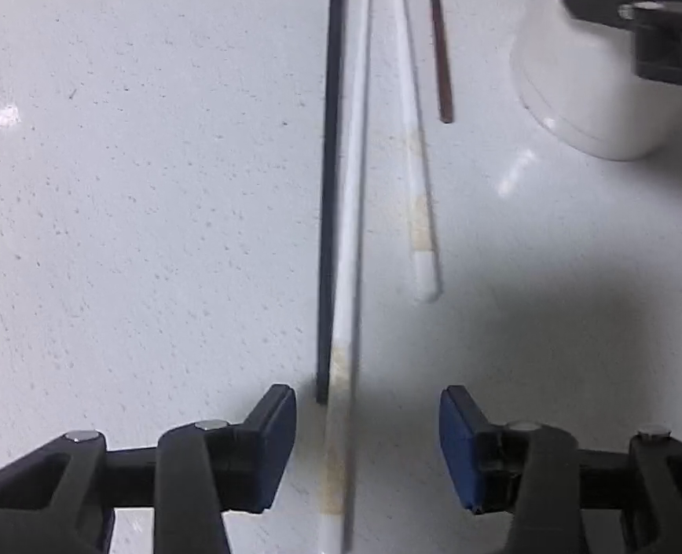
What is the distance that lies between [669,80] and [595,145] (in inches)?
4.40

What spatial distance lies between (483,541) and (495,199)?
133mm

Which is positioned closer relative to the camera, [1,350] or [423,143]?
[1,350]

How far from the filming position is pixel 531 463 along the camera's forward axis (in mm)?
88

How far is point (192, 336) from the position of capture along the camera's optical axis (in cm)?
20.0

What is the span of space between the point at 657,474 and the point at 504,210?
0.165 metres

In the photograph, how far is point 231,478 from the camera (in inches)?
4.10

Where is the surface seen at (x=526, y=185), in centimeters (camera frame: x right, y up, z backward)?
(7.8, 3.9, -23.9)

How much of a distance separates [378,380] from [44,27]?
0.222m

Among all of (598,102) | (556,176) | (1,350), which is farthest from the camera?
(556,176)

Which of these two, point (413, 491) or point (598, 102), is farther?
point (598, 102)

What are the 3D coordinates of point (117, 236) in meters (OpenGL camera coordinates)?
(-0.083, 0.015, -0.209)

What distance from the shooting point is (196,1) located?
0.253 meters

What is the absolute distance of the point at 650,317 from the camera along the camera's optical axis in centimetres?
22.5

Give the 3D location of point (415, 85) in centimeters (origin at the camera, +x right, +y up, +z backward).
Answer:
(3.2, 8.4, -24.9)

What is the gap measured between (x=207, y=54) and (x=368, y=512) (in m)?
0.196

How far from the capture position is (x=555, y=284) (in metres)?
0.224

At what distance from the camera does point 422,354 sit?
20.8 cm

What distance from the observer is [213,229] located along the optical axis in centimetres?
21.5

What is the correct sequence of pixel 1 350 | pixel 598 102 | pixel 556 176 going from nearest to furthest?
pixel 1 350, pixel 598 102, pixel 556 176

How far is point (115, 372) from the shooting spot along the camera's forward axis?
0.192m

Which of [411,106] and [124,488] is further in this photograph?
[411,106]

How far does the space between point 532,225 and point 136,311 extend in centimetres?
15.7
